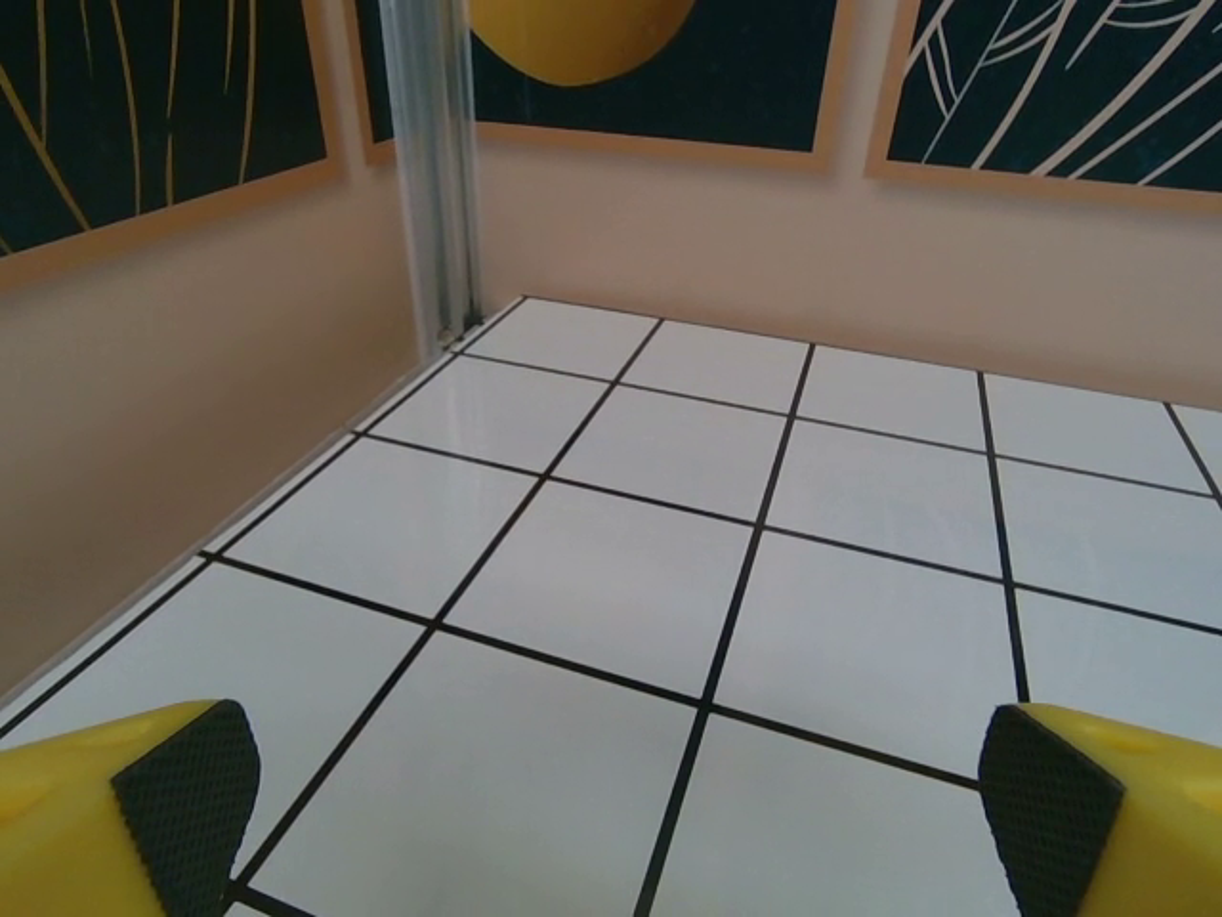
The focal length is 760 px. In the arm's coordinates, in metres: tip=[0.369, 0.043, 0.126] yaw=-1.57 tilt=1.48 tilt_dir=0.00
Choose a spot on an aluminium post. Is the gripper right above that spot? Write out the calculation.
Aluminium post: pixel (430, 172)
Spot straight below the gripper: below the picture
Error right in the picture ~ -0.114 m
Error up in the picture ~ 0.433 m
Picture right, in the arm's axes = (cos(yaw), sin(yaw)) = (cos(-1.57), sin(-1.57)) = (0.001, -1.000)
Picture up, in the arm's axes = (-sin(yaw), cos(yaw)) = (1.000, 0.001)
Move = error right * picture right + error up * picture up = -0.114 * (0.001, -1.000) + 0.433 * (1.000, 0.001) = (0.433, 0.114) m
New position = tip + move = (0.369, 0.043) + (0.433, 0.114) = (0.802, 0.157) m
Distance to move = sqrt(0.433**2 + 0.114**2) = 0.448 m
Lined up (within 0.02 m)? 0.448 >= 0.02, so no
